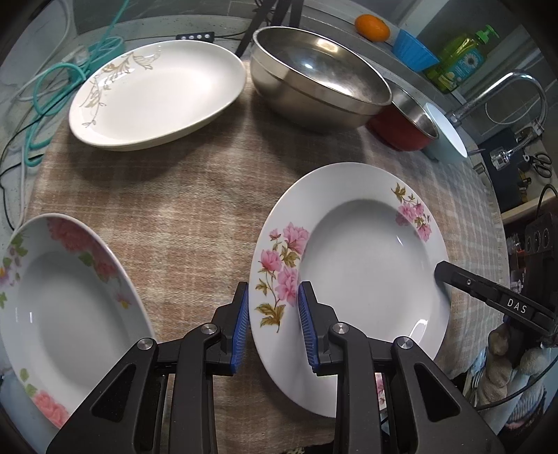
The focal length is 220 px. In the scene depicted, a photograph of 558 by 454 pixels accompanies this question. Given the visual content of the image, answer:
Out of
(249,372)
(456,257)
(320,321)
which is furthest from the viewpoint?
(456,257)

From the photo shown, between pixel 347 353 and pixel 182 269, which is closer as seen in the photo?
pixel 347 353

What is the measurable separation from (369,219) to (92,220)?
0.727 ft

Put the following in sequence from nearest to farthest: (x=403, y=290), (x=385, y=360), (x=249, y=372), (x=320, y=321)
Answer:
(x=385, y=360), (x=320, y=321), (x=249, y=372), (x=403, y=290)

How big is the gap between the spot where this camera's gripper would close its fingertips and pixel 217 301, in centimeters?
4.2

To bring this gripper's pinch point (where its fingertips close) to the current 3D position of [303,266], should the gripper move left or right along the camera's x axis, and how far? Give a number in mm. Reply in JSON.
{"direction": "right", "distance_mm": 18}

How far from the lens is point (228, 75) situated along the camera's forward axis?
0.564 feet

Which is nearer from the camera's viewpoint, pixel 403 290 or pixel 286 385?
pixel 286 385

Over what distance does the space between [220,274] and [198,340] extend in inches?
2.92

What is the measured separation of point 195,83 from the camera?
18.0 cm

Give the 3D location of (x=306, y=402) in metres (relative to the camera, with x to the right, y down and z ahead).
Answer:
(0.018, 0.102, 0.099)

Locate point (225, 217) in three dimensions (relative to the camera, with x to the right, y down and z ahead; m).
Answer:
(-0.036, -0.011, 0.154)

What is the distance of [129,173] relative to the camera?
0.449ft

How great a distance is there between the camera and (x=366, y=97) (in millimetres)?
186

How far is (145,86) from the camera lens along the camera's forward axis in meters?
0.162

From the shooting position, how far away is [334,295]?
5.70 inches

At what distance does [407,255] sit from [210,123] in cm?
21.4

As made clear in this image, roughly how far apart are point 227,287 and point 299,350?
6.4 cm

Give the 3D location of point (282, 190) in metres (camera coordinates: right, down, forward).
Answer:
(0.006, -0.034, 0.171)

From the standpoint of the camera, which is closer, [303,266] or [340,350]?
[340,350]

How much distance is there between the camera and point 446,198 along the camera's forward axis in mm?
257

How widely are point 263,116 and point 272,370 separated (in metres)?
0.207

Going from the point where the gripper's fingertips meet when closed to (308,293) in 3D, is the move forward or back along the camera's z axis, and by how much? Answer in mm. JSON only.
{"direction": "back", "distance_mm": 24}

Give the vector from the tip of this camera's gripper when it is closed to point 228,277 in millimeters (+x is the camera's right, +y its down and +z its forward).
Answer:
(-32, -3, 13)

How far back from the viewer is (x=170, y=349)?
0.068 m

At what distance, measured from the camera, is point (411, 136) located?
19.3 cm

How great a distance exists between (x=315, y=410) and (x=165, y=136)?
0.204m
